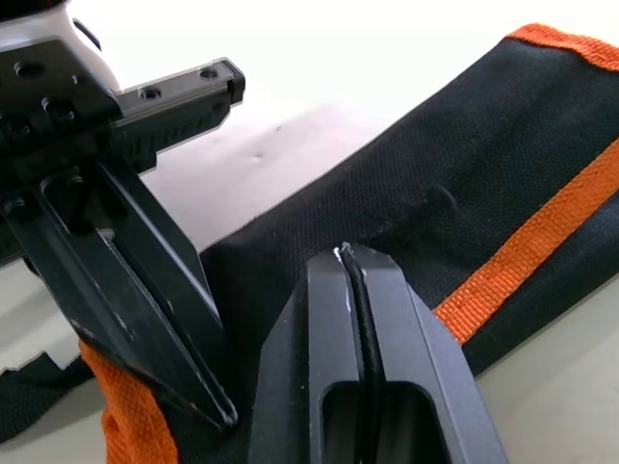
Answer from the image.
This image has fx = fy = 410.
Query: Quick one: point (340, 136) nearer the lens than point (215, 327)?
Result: nope
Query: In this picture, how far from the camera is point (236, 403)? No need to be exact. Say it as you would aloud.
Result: nine centimetres
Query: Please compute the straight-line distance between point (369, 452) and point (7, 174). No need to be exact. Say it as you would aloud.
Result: ten centimetres
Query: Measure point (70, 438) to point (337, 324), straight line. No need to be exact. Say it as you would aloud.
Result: eight centimetres
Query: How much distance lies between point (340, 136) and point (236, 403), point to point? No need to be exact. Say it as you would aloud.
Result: ten centimetres
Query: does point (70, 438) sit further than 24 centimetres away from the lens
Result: nope
